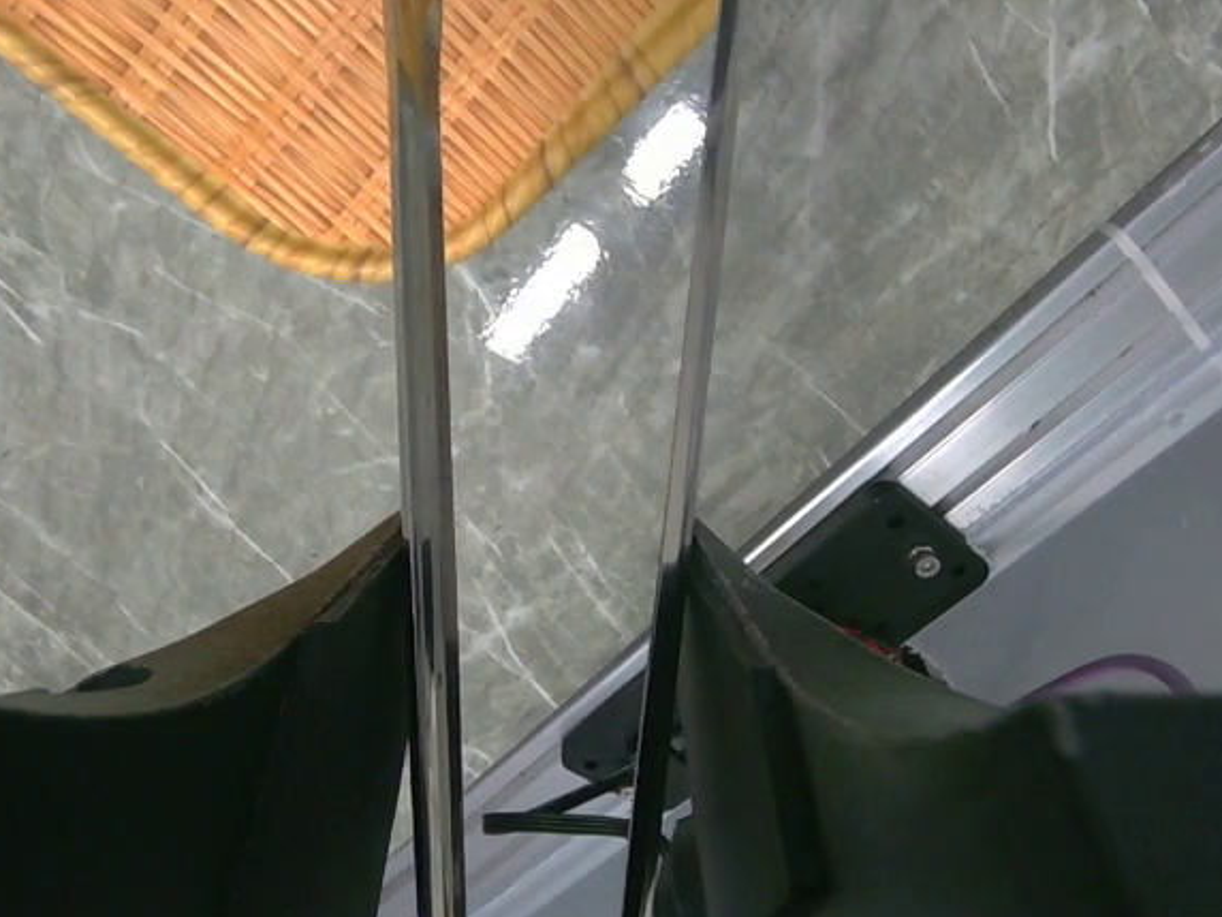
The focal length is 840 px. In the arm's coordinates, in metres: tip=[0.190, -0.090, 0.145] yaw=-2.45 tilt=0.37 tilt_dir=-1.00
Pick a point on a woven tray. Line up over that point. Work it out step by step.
Woven tray: at (214, 39)
Spot straight below the gripper: (551, 270)
Error right in the picture ≈ -0.088 m
Error up in the picture ≈ 0.070 m
Picture right, in the arm's axes = (cos(yaw), sin(yaw)) = (cos(-2.45), sin(-2.45)) = (-0.770, -0.638)
Picture up, in the arm's axes = (-sin(yaw), cos(yaw)) = (0.638, -0.770)
Move = error right * picture right + error up * picture up = -0.088 * (-0.770, -0.638) + 0.070 * (0.638, -0.770) = (0.112, 0.002) m
Target = tip + move = (0.190, -0.090) + (0.112, 0.002) = (0.302, -0.088) m
Distance to move = sqrt(0.112^2 + 0.002^2) = 0.112 m
Lined up to begin with (within 0.02 m)? 0.112 >= 0.02, so no
